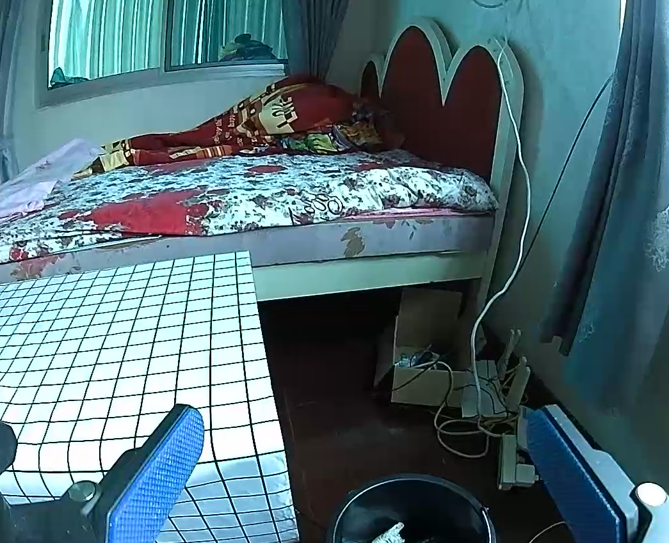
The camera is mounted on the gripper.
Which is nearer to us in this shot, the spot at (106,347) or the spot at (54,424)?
the spot at (54,424)
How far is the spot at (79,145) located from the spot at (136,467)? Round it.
220 centimeters
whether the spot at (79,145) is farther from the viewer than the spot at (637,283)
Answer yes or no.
yes
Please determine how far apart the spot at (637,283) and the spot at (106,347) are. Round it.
84 centimeters
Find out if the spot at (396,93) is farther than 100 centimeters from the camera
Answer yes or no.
yes
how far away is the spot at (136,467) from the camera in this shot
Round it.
8 centimeters
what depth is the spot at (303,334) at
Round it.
131 centimeters
